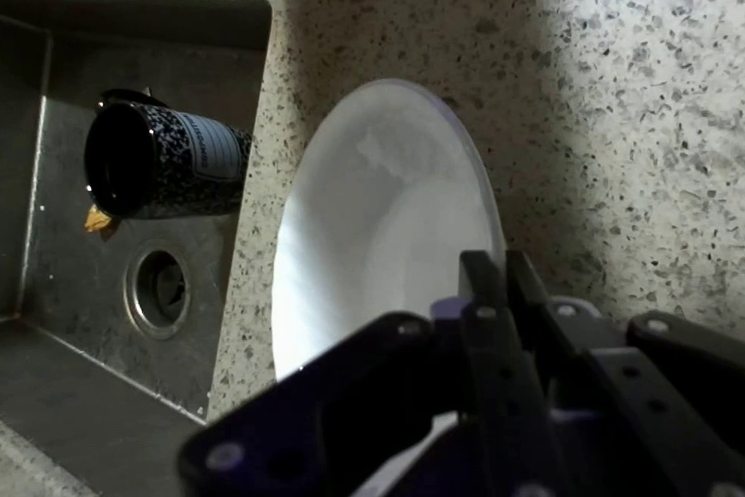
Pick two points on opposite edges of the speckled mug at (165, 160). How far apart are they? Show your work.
Real span ≈ 8.1 cm
Endpoints: (155, 218), (174, 110)
Apparent span = √((174 - 155)² + (218 - 110)²) = 110 px
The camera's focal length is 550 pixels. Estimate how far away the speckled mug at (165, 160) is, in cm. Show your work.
Distance from the camera = focal length × real span / apparent span = 550 × 8.1 / 110 = 40.5 cm
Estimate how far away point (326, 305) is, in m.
0.253
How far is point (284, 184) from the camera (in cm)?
32.3
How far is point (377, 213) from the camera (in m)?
0.241
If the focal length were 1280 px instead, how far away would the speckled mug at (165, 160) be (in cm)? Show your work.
Distance from the camera = focal length × real span / apparent span = 1280 × 8.1 / 110 = 94.3 cm
